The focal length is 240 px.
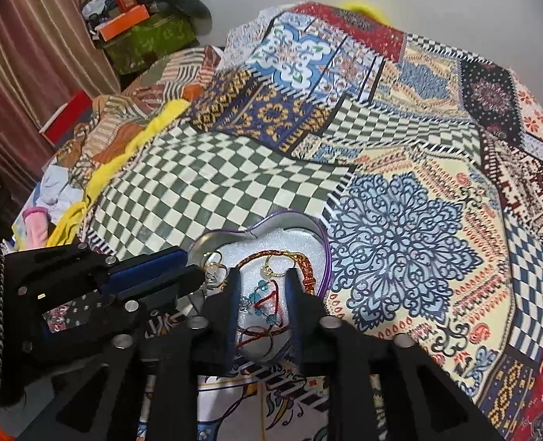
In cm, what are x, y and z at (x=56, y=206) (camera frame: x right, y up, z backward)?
(-58.4, 3.5, -47.0)

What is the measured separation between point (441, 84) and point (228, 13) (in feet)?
4.275

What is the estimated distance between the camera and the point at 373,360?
6.5 centimetres

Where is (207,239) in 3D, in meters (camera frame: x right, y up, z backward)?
(-0.047, -0.014, -0.173)

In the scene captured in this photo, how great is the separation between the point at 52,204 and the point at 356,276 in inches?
29.33

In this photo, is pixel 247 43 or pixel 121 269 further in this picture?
pixel 247 43

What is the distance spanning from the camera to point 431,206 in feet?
0.569

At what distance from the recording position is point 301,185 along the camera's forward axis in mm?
210

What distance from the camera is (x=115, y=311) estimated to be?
91 millimetres

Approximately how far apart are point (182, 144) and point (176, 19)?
139.4 centimetres

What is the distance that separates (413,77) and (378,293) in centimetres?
42.4

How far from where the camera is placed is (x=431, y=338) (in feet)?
0.377

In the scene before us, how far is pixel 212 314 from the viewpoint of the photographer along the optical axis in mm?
87

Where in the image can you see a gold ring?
(269, 271)

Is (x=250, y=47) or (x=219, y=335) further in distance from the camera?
(x=250, y=47)

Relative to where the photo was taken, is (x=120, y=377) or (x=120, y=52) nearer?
(x=120, y=377)

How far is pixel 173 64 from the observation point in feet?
2.468

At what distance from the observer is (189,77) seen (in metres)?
0.713
